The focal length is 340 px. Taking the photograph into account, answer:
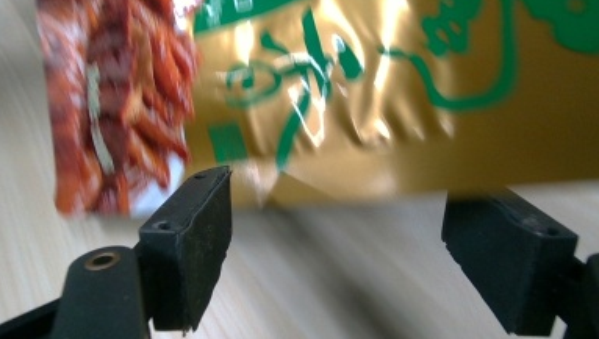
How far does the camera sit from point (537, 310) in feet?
0.220

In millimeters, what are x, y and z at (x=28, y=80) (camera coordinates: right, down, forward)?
(-196, -64, 246)

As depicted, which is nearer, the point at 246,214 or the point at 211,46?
the point at 211,46

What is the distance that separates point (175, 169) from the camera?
12.7 cm

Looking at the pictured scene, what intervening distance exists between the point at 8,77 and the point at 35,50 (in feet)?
0.094

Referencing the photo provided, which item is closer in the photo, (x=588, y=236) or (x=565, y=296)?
(x=565, y=296)

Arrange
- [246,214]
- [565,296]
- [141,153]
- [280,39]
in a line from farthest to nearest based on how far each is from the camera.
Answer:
1. [246,214]
2. [141,153]
3. [280,39]
4. [565,296]

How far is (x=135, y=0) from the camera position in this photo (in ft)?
0.384

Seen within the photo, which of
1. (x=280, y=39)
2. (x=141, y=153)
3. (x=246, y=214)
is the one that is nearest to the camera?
(x=280, y=39)

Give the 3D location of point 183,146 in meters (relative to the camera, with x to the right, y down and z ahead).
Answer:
(-0.042, -0.009, 0.124)

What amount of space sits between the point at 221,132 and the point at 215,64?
2.3 cm

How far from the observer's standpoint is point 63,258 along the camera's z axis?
16.3cm

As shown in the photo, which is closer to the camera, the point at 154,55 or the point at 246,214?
the point at 154,55

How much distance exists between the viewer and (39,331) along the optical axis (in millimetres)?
60

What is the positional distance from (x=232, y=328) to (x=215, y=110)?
3.30 inches

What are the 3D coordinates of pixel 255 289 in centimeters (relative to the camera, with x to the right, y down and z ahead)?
(-1.8, 4.9, 13.8)

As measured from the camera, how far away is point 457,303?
12.3 cm

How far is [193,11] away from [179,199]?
0.072m

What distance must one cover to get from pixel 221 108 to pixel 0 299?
0.143 metres

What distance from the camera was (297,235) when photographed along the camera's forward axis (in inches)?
5.79

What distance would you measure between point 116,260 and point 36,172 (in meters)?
0.178

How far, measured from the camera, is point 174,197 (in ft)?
0.257

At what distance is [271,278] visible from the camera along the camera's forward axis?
0.140 metres
